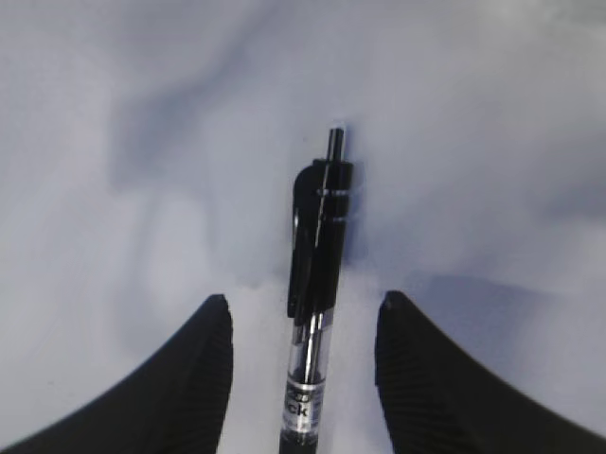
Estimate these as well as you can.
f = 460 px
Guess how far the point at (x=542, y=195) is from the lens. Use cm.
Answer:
about 13.2 cm
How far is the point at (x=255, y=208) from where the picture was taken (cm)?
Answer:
about 14.2 cm
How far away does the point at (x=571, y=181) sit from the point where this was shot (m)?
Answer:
about 0.130 m
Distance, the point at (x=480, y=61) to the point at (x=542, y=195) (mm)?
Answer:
about 41 mm
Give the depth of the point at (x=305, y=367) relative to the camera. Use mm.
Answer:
about 137 mm
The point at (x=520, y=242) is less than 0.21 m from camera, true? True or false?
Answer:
true
